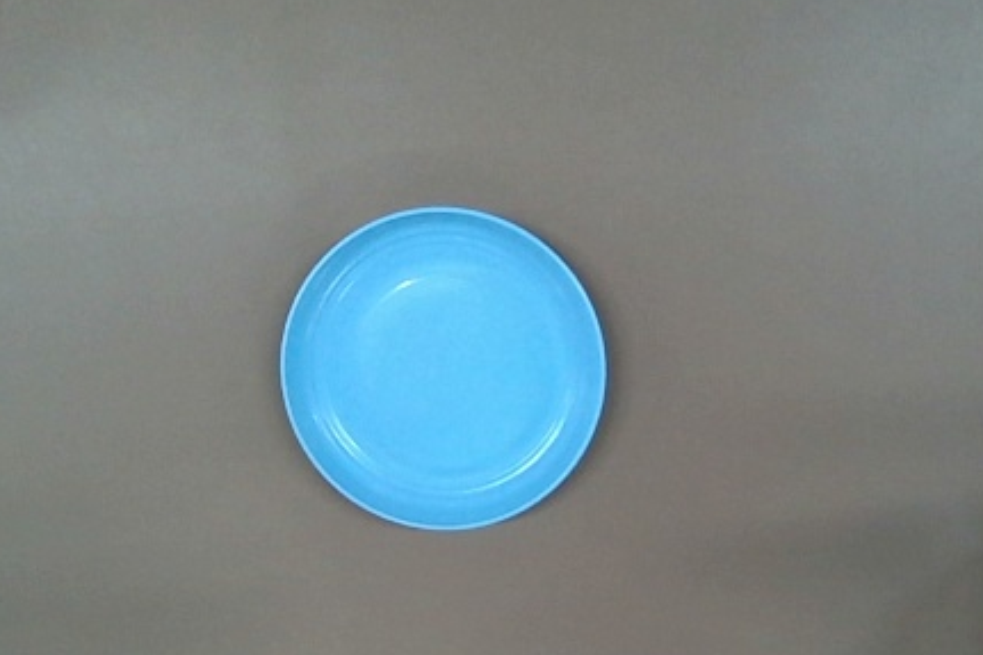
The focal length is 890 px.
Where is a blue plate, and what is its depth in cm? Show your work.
Pixel: (441, 345)
Edge pixels: (281, 368), (605, 368)
Span in the image = 605 - 281 = 324 px
True span ≈ 20.1 cm
Depth = focal length × true span / span in the image = 890 × 20.1 / 324 = 55.2 cm
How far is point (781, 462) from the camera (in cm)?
57.0
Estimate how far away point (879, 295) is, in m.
0.55
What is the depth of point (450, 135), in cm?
53.0
